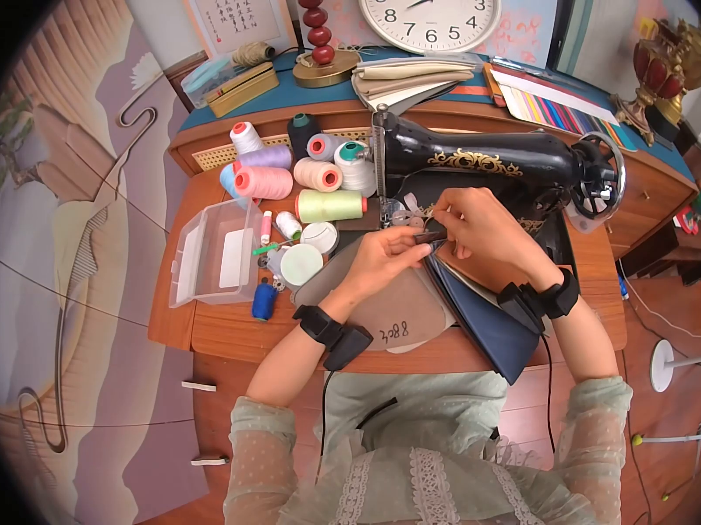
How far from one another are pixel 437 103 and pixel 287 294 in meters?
0.41

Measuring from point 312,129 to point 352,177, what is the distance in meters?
0.12

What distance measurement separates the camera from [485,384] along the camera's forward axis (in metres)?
0.51

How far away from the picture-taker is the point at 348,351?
324mm

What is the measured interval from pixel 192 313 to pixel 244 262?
14.4 centimetres

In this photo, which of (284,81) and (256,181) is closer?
(256,181)

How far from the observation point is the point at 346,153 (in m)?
0.38

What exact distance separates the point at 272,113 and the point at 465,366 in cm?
54.9

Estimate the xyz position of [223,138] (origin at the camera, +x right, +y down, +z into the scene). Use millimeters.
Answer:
(-289, -276, 507)

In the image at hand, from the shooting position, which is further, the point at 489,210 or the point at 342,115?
the point at 342,115

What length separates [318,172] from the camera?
384 mm

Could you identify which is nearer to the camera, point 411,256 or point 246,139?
point 411,256

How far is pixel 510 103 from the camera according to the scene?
0.36 meters

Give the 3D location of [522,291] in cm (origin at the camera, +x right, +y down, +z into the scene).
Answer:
(18.5, 3.0, 24.6)

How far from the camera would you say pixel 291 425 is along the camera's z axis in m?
0.30

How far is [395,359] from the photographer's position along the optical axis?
0.34 metres

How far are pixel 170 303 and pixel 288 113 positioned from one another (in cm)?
41.5

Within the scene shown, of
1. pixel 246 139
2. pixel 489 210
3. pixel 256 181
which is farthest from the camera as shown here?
pixel 246 139

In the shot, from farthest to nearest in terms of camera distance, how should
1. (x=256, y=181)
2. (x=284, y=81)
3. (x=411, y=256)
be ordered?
(x=284, y=81) > (x=256, y=181) > (x=411, y=256)

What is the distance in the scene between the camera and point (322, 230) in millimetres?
438

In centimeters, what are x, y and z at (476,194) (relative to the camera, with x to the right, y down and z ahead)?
(12.6, -7.0, 24.5)

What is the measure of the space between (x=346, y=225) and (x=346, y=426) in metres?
0.42

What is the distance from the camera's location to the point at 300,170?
1.415 feet
